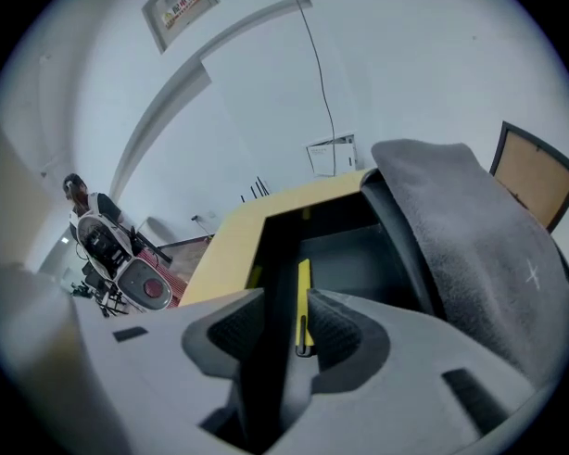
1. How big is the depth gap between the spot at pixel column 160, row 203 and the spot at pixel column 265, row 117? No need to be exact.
The spot at pixel column 160, row 203 sits 30 inches further back.
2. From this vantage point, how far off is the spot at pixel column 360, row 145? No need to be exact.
Looks like 26 inches.
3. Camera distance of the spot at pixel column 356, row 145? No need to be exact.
27 inches from the camera.
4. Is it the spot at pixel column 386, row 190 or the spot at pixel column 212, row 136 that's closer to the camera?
That's the spot at pixel column 386, row 190.
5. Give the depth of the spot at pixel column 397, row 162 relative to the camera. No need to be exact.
Depth: 3 inches.
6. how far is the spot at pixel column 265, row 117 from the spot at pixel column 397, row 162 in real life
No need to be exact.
Looks like 33 inches.
